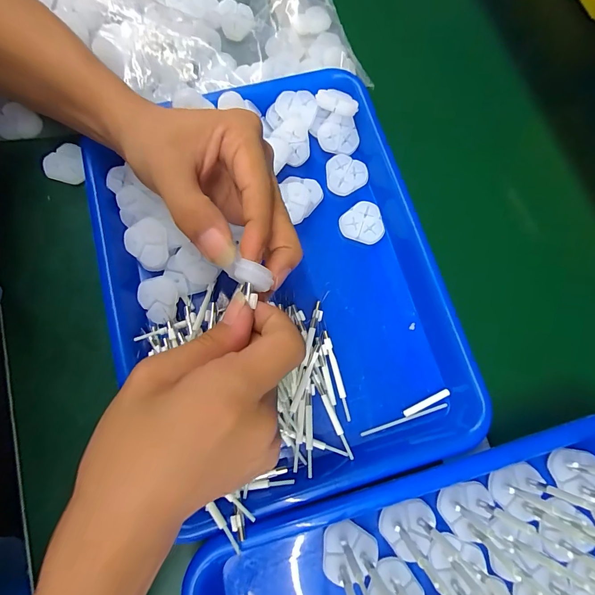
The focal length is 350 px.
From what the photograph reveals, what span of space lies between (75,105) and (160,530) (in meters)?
0.266

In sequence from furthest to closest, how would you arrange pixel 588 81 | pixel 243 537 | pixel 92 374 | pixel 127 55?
pixel 588 81 > pixel 127 55 > pixel 92 374 > pixel 243 537

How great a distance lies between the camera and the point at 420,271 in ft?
0.957

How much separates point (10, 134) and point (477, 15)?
0.660 metres

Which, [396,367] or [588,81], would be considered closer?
[396,367]

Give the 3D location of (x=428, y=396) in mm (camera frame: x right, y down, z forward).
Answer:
(102, 77, 268)

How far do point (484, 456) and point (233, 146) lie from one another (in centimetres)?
25.6

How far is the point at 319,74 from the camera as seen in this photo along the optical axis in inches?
12.27

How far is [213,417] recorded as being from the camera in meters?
0.137

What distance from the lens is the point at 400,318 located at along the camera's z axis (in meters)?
0.284

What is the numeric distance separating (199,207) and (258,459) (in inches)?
4.94

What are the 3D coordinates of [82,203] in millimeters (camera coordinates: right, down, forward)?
(-188, -83, 303)

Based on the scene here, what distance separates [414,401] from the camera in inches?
10.52

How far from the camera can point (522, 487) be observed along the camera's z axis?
0.242 meters

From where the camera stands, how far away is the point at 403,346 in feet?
0.917

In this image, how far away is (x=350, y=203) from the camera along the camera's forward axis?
0.303m

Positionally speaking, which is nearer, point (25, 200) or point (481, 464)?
point (481, 464)

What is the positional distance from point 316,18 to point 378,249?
0.809ft

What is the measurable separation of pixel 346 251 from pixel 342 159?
8.4 cm

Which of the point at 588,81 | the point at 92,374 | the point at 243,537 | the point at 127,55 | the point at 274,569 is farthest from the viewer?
the point at 588,81

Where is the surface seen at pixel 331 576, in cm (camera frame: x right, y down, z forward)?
(2.2, 18.3, 22.8)

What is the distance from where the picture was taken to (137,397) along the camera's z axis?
14.9cm

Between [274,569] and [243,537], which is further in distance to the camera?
[274,569]
